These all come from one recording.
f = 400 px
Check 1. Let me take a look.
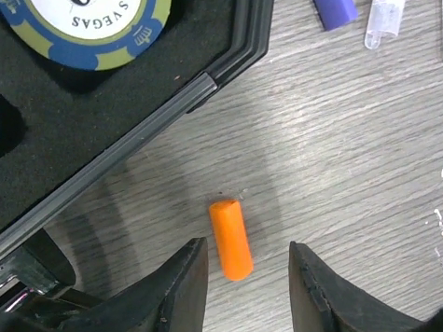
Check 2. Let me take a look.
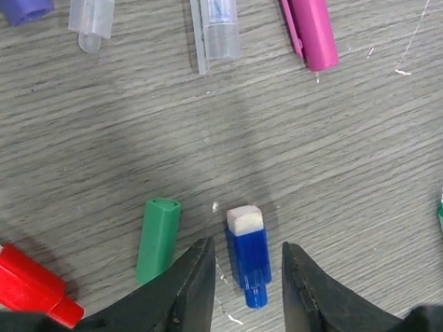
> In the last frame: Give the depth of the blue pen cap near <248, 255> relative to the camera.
5.9 inches
